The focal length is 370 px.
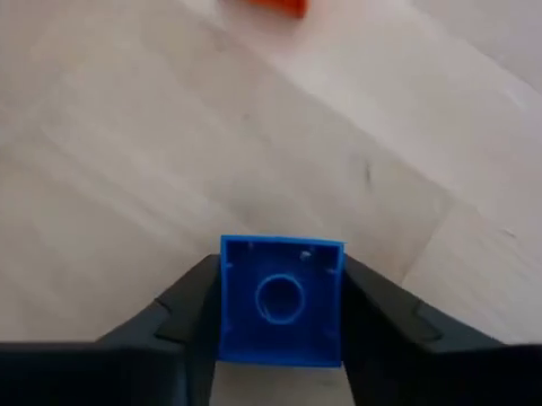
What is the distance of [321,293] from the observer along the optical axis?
0.315 ft

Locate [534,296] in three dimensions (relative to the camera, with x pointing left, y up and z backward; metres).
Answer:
(-0.082, -0.029, -0.120)

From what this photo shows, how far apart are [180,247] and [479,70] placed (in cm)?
11.3

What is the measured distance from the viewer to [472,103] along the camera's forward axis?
12.4cm

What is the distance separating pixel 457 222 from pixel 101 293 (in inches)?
4.50

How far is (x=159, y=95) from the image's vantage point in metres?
0.117

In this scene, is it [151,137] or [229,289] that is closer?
[229,289]

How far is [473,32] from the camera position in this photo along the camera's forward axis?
0.127 meters

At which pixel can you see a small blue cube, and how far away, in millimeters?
(281,299), 95 millimeters

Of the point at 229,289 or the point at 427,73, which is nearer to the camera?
the point at 229,289

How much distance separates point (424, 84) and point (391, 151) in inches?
1.00

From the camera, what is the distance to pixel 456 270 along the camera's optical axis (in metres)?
0.119

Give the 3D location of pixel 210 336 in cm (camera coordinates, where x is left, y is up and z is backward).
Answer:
(1.3, -2.9, -7.9)

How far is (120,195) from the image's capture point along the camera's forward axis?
4.45 inches

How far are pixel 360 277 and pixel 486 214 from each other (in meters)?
0.059

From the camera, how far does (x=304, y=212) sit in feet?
0.384

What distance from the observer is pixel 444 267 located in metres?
0.119

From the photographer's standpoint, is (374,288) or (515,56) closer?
(374,288)
